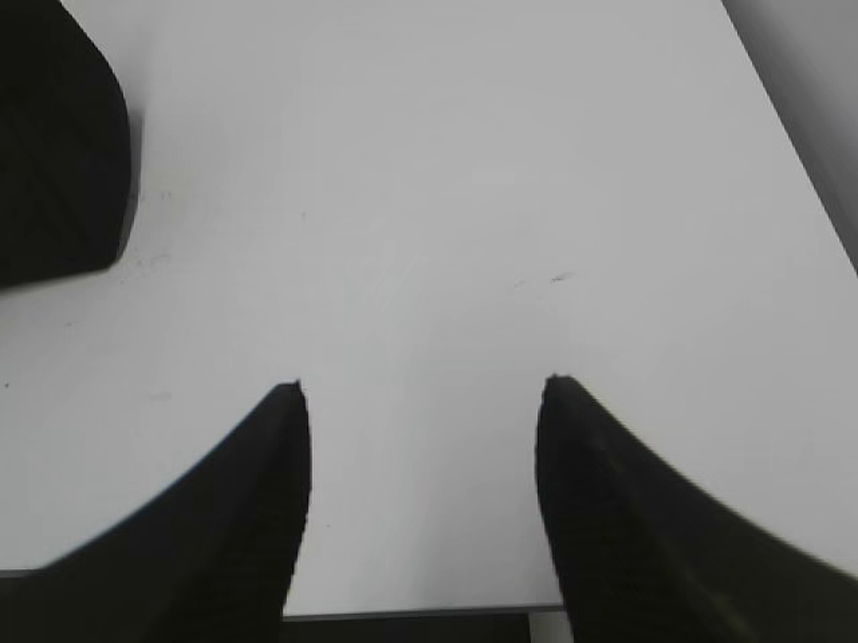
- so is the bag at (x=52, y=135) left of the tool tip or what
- yes
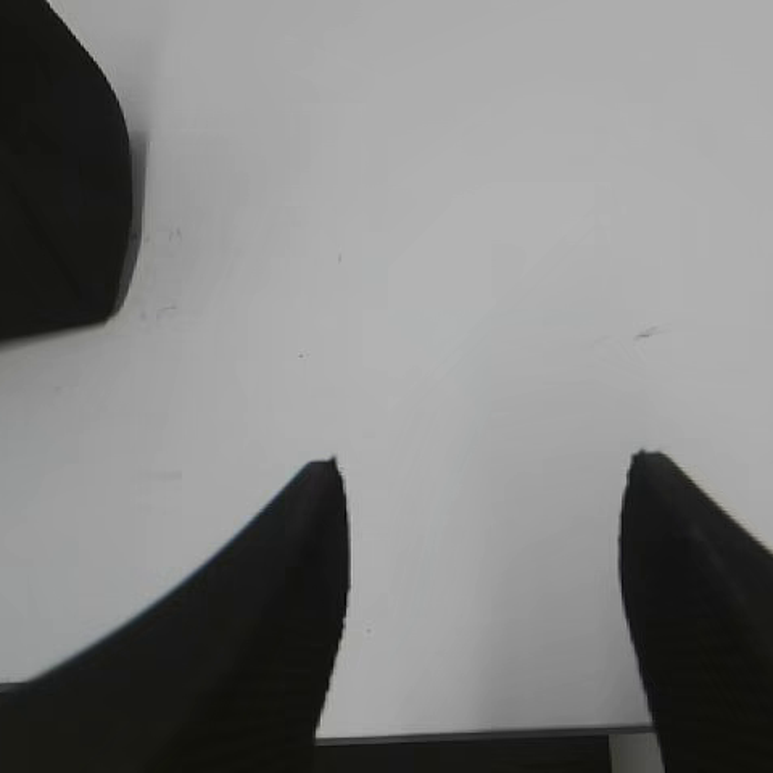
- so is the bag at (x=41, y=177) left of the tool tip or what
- yes
